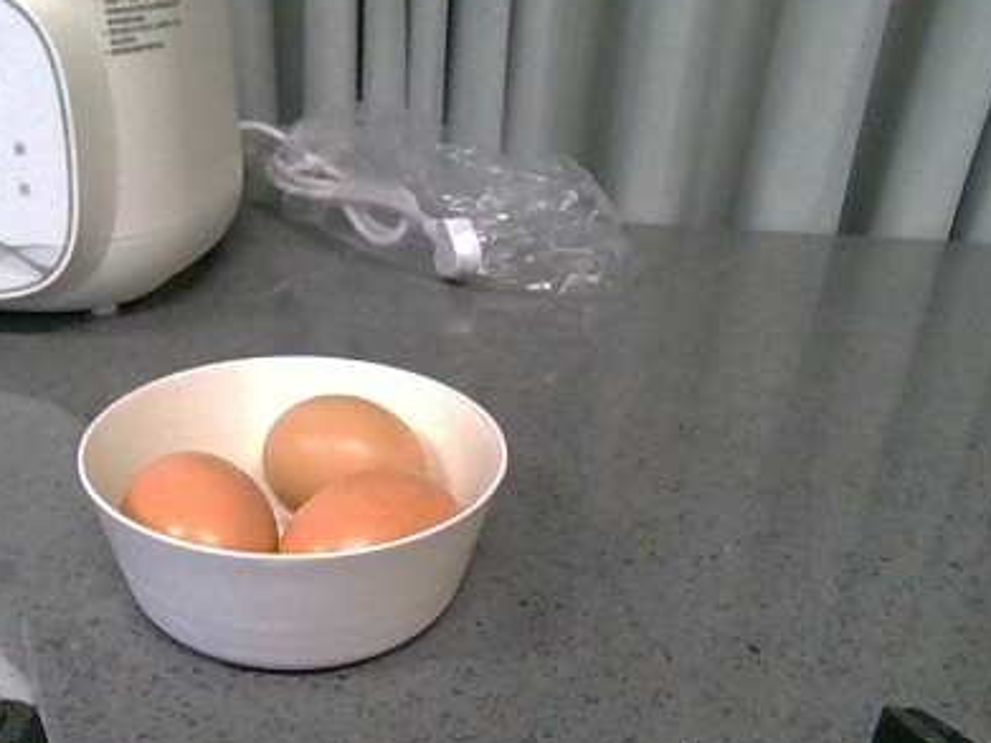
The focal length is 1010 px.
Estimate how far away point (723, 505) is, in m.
0.357
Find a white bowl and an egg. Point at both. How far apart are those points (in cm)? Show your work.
White bowl: pixel (262, 609), depth ≈ 25.1 cm
Egg: pixel (193, 495), depth ≈ 27.1 cm
Gap in the image plane ≈ 3.5 cm
Depth gap = 27.1 - 25.1 = 2.0 cm
Straight-line distance = √(gap in the image plane² + depth gap²) = √(3.5² + 2.0²) = 4.0 cm
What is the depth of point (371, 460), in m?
0.300
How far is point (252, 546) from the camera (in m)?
0.268
